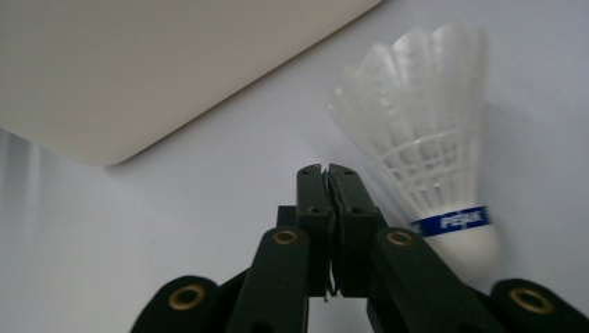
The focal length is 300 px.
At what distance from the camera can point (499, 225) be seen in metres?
0.114

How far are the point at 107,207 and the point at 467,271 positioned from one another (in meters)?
0.187

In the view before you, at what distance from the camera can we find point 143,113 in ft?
0.523

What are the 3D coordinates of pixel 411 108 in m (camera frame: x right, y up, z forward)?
(0.037, 0.018, 0.095)

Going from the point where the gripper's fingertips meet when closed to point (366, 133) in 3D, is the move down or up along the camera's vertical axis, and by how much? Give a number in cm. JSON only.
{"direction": "up", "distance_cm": 2.0}

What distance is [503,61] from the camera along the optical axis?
5.71 inches

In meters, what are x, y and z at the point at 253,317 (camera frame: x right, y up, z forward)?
(-0.007, -0.025, 0.050)

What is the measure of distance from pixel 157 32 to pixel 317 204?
0.108m

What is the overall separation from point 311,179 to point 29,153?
0.248 m

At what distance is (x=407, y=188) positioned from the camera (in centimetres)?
9.1

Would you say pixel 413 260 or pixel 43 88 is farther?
pixel 43 88

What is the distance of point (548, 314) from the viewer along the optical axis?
0.052 m

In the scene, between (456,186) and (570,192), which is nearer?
(456,186)

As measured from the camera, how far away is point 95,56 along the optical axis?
0.127 m

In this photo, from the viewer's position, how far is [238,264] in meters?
0.138

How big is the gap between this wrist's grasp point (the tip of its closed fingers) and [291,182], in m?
0.039

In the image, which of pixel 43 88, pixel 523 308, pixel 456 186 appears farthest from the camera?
pixel 43 88

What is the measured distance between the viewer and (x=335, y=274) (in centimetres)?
8.3

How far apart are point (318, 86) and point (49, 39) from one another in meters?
0.123

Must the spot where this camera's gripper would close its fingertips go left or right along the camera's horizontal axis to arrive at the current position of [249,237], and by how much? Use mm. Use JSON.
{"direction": "left", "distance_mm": 30}

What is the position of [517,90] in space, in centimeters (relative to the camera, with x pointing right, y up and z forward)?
(10.2, 3.5, 13.6)

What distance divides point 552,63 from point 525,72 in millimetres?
11

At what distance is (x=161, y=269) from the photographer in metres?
0.149

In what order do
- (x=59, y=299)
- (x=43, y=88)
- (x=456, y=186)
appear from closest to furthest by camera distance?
1. (x=456, y=186)
2. (x=43, y=88)
3. (x=59, y=299)

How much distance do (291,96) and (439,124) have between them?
0.331 ft

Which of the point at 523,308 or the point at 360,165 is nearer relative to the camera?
the point at 523,308

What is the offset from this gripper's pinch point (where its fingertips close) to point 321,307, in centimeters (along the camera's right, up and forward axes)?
(0.2, -4.7, 0.7)
